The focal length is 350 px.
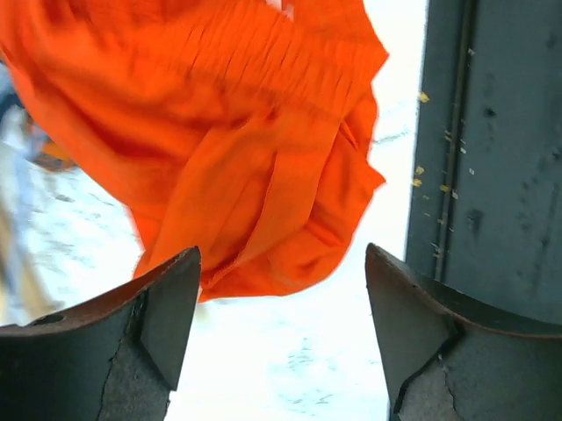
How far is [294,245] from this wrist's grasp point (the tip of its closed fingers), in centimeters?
7.2

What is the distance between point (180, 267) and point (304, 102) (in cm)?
10.7

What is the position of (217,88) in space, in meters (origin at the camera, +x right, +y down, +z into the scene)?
(-0.035, -0.063, 0.174)

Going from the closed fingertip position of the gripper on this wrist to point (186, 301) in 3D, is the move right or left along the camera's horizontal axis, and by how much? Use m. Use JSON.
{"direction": "left", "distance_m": 0.036}

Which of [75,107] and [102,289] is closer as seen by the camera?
[75,107]

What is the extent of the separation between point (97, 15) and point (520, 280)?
1.007ft

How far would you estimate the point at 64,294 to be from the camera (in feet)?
1.061

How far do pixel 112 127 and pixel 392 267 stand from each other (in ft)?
0.548

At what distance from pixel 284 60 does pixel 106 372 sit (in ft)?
0.501

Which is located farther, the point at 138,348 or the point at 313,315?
the point at 313,315

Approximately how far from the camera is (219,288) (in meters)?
0.260

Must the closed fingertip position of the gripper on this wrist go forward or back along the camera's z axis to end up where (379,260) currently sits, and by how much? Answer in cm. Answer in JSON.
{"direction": "back", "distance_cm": 2.3}

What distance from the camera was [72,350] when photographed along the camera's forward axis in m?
0.061

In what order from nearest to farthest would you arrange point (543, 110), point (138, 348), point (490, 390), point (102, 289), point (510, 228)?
1. point (490, 390)
2. point (138, 348)
3. point (543, 110)
4. point (510, 228)
5. point (102, 289)

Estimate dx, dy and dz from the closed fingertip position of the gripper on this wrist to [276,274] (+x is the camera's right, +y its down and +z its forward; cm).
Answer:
(-0.5, 2.4, 8.9)

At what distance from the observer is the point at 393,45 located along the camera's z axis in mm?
220

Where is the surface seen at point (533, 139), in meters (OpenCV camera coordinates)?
(0.156, -0.045, 0.215)

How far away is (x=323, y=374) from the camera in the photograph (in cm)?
29.1

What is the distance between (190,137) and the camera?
0.630 feet

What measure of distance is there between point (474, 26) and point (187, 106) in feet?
0.590

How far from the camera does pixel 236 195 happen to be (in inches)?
7.47

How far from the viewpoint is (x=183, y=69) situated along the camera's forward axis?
17.2cm

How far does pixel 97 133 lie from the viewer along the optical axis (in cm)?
19.5

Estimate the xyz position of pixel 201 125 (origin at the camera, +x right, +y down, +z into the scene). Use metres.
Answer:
(-0.046, -0.047, 0.188)

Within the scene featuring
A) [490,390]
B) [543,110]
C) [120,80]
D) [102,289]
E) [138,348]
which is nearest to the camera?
[490,390]

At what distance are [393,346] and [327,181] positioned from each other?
0.115 meters

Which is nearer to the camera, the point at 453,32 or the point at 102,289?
the point at 453,32
